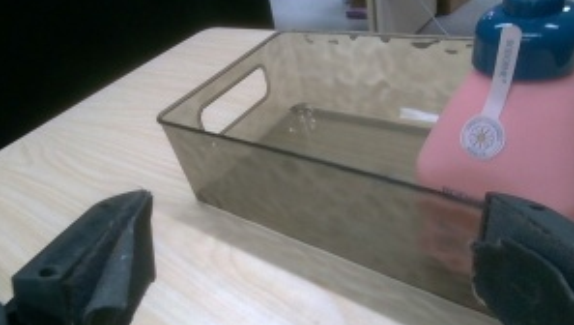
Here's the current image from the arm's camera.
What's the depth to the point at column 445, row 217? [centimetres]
approx. 18.5 centimetres
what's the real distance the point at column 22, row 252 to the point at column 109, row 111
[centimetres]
approx. 22.6 centimetres
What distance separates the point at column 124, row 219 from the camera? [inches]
approx. 3.2 inches
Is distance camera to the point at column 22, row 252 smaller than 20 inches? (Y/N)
Y
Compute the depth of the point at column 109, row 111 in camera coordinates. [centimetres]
approx. 51.0 centimetres
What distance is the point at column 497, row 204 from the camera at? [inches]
approx. 3.5 inches
